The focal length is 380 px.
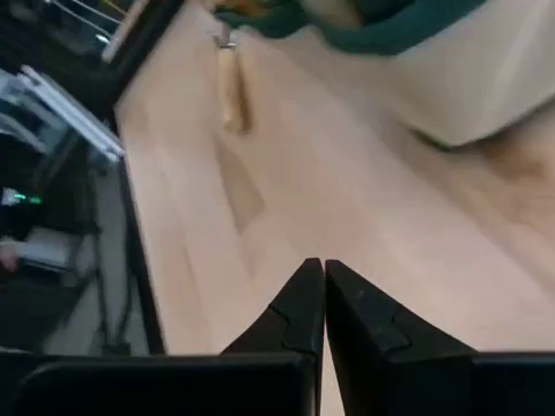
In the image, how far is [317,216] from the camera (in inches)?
8.99

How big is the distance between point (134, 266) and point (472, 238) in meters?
0.299

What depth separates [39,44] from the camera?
0.475 metres

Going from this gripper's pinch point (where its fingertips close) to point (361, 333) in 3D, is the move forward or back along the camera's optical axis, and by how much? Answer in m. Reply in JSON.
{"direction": "back", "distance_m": 0.041}

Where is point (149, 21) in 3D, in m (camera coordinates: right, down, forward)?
(-0.169, -0.248, 0.501)

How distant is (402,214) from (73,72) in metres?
0.482

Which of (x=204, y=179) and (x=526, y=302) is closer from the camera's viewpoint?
(x=526, y=302)

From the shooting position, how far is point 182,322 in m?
0.287

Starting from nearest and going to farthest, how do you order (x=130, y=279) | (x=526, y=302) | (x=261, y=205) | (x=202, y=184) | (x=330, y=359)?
(x=526, y=302)
(x=330, y=359)
(x=261, y=205)
(x=202, y=184)
(x=130, y=279)

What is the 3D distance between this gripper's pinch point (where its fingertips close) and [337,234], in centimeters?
10.8

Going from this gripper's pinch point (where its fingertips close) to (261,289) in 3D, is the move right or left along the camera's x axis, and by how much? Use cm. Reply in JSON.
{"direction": "left", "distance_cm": 2.5}

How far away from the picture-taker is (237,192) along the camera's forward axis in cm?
28.9

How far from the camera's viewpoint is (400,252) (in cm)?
18.5

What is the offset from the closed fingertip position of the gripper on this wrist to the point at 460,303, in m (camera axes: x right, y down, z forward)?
(0.064, 0.023, 0.050)

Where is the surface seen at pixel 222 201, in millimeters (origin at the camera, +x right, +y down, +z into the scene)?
(-43, -5, 298)

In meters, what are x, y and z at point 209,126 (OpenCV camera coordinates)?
(-0.061, -0.075, 0.346)

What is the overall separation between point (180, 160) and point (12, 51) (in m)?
0.273

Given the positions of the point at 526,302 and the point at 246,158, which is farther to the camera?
the point at 246,158

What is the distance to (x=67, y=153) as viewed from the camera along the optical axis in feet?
1.864

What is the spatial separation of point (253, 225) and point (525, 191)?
0.166m

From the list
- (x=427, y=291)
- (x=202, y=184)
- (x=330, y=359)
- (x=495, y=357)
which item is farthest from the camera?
(x=202, y=184)

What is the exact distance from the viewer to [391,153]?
0.675 feet

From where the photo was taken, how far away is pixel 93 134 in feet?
1.558

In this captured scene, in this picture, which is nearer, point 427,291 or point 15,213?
point 427,291

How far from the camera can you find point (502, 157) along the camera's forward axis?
16.5 cm

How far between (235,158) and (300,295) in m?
0.235

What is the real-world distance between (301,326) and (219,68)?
1.039ft
